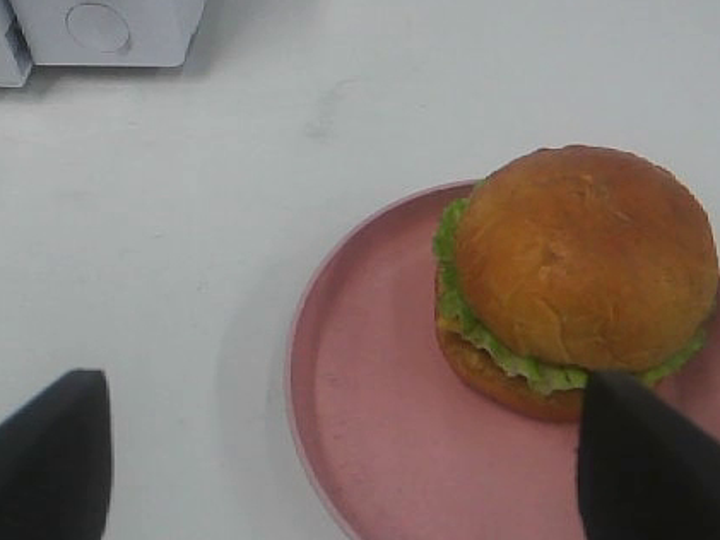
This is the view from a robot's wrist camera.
Is it the burger near column 578, row 277 or the pink plate near column 382, row 429 that's farther from the camera? Answer in JSON. -> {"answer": "pink plate"}
Report the depth value at point column 79, row 41. Measure in m. Roughly is fine. Answer in JSON. -> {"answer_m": 0.50}
What's the range from the camera to point column 614, row 293? Measure in m. Roughly is fine. Answer in JSON. -> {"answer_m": 0.31}
Which is at less depth: point column 183, row 137 or point column 383, row 233? Answer in JSON. -> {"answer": "point column 383, row 233"}
Please tell me the depth of point column 48, row 255 as seen from the camera. Measure in m. Roughly is fine. Answer in JSON. -> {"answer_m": 0.45}
Which is more close to camera, point column 599, row 111 or point column 430, row 323? Answer in JSON. -> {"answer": "point column 430, row 323"}
